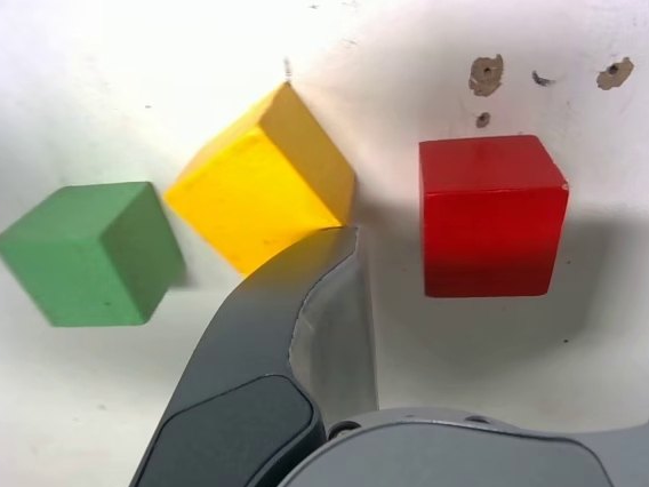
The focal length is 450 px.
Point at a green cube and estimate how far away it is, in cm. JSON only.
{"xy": [94, 253], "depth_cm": 14.7}
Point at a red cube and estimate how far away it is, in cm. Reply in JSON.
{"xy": [493, 192], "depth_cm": 12.3}
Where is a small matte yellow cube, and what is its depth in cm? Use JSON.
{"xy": [271, 182], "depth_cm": 12.6}
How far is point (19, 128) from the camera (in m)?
0.163
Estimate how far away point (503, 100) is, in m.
0.146
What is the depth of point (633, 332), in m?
0.206
